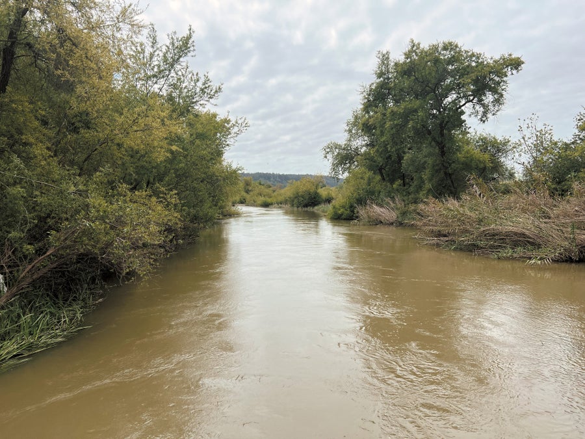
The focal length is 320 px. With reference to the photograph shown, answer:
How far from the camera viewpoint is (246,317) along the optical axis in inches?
241

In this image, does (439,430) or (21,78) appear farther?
(21,78)

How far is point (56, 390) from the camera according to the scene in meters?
3.78

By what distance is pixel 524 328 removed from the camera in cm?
534

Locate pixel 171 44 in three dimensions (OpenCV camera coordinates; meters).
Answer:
(-6.18, -8.96, 16.58)

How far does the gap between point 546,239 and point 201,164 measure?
42.3 feet

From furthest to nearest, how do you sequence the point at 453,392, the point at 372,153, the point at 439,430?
the point at 372,153
the point at 453,392
the point at 439,430

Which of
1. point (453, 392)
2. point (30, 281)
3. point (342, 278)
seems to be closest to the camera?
point (453, 392)

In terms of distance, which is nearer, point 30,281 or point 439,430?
point 439,430

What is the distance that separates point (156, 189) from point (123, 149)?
3.54m

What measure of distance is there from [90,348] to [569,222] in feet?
42.4

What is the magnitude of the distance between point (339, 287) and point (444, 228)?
8477 millimetres

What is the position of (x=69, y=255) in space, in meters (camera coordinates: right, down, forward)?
(-3.88, 0.63, 5.64)

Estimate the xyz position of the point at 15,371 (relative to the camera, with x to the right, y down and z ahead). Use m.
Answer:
(-3.61, 1.98, 4.21)

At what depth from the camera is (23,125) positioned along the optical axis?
6.31 meters

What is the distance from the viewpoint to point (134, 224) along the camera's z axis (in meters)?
6.10

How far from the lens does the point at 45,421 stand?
3227mm

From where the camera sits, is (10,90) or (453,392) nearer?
(453,392)

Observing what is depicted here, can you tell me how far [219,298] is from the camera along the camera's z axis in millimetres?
7277

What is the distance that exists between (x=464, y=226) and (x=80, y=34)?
44.7ft

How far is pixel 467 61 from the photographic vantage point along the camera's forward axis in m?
22.3

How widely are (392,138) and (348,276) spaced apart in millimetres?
18002

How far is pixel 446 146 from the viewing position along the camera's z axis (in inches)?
925
